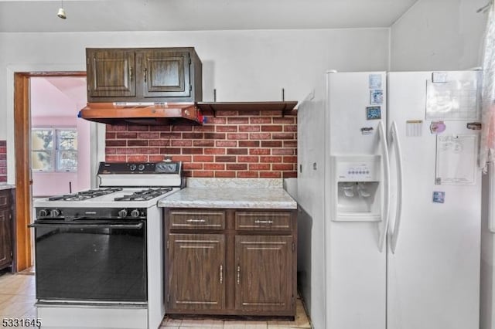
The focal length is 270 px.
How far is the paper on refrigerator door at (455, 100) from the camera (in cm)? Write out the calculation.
Opposite edges: (425, 103), (478, 103)
Real span ≈ 28.5 cm
Span in the image = 478 - 425 = 53 px
Distance from the camera = focal length · real span / span in the image = 270 · 28.5 / 53 = 145.2 cm
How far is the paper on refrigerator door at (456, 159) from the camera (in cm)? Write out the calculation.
Opposite edges: (456, 135), (456, 184)
Real span ≈ 27.0 cm
Span in the image = 184 - 135 = 49 px
Distance from the camera = focal length · real span / span in the image = 270 · 27.0 / 49 = 148.8 cm
